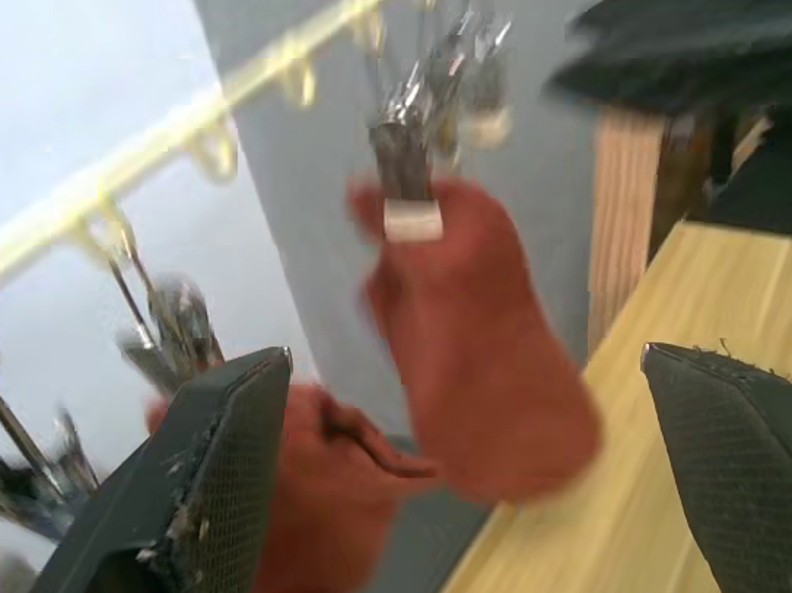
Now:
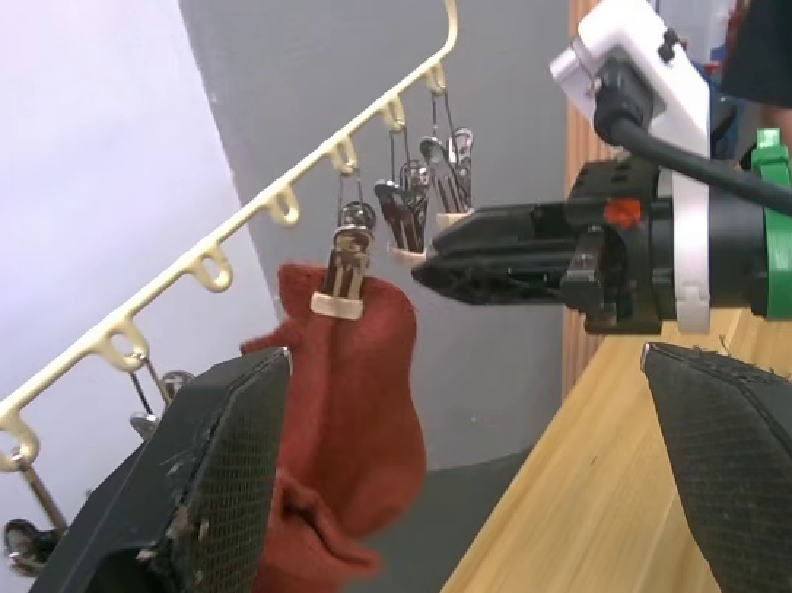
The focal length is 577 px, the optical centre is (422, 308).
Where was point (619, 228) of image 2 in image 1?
moved
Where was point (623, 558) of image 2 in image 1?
[664, 521]
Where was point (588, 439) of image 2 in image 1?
[620, 396]
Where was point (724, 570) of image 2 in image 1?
on the gripper
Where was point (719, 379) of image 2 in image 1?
on the gripper
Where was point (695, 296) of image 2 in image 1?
moved
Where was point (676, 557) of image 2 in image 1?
hidden
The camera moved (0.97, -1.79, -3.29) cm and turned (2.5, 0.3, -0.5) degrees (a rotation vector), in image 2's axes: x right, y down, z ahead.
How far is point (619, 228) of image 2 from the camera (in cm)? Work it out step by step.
Same point in image 1: it moved, so can't triangulate
Depth by eye ~ 19.0 cm
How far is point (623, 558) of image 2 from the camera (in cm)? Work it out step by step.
Same point in image 1: (664, 521)
Lens distortion: small
Corrected for the turn = (664, 521) rotated by (-2.5, -0.3, 0.5) degrees = (663, 552)
Shift in x = 663 - 623 = 40 px
Pixels from centre = 663 - 422 = 241 px
Depth = (focal length * move right - pixels from centre * move ahead) / shift = (577 * 0.97 - 241 * (-3.29)) / 40 = (559.69 - (-792.89)) / 40 = 1352.58 / 40 = 33.8 cm
